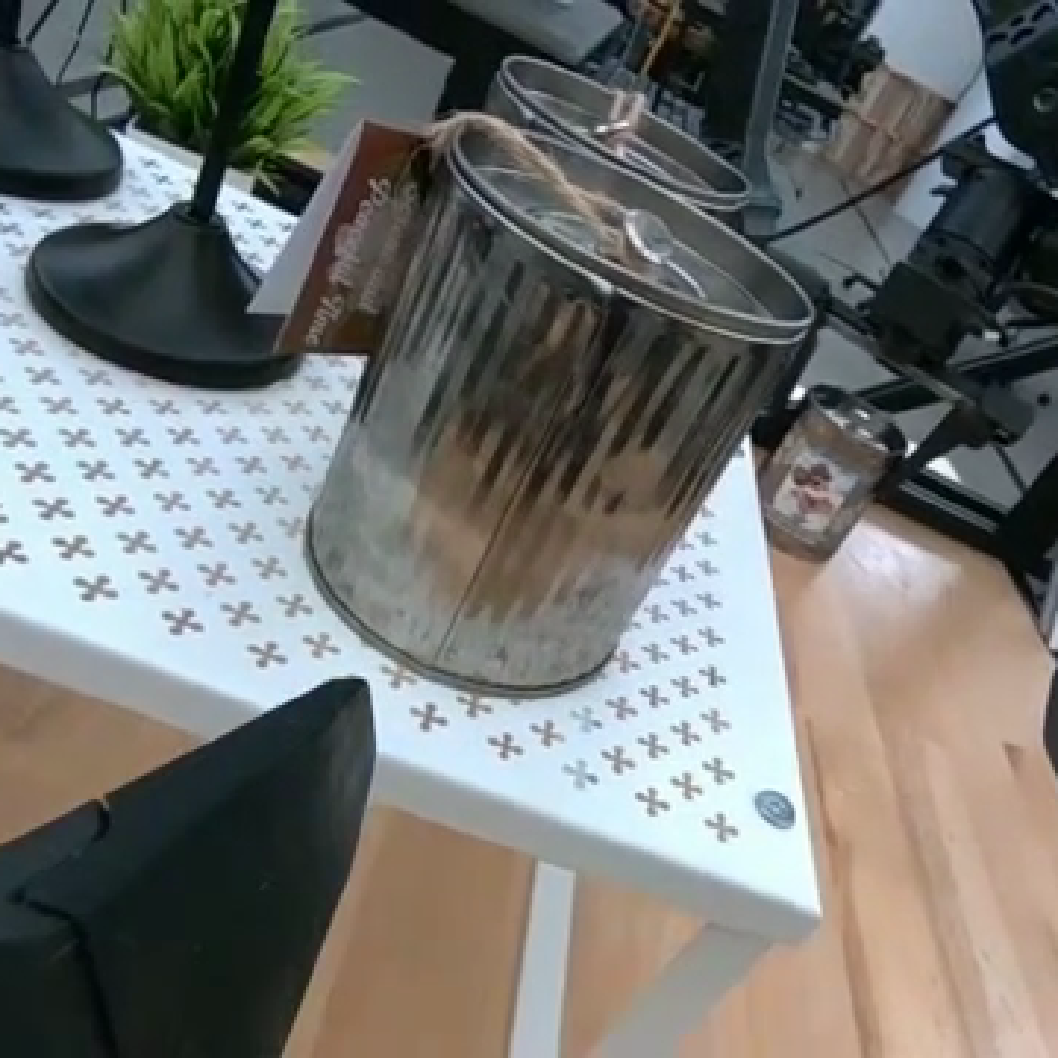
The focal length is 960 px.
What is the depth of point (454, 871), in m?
0.323
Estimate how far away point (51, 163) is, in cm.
26.9
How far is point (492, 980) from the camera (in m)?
0.299
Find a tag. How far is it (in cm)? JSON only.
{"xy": [336, 274], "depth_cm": 18.5}
